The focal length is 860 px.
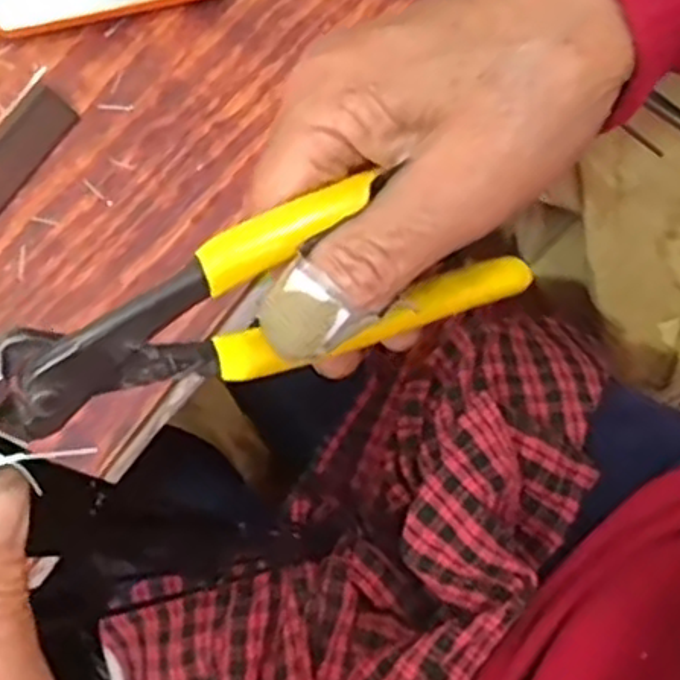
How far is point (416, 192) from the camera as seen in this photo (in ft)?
0.670

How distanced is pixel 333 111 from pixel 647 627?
322 mm

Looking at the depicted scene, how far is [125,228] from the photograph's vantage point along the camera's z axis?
0.458 metres

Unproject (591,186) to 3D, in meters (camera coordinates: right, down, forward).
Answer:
(0.204, -0.128, 0.685)

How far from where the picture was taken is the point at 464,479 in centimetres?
50.0

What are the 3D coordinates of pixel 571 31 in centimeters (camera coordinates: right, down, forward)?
(5.5, -7.4, 19.4)

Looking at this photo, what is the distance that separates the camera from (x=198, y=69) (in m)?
0.475

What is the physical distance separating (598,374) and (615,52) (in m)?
0.418

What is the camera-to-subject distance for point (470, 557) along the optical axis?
497 millimetres

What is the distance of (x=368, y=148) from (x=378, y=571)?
0.396m

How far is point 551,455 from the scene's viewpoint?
54.2cm

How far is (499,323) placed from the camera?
596mm

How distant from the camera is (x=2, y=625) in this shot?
220mm

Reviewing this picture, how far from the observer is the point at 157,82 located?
47.2cm

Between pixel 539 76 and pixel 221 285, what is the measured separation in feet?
0.305

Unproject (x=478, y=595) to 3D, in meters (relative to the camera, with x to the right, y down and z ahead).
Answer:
(0.077, 0.136, 0.515)
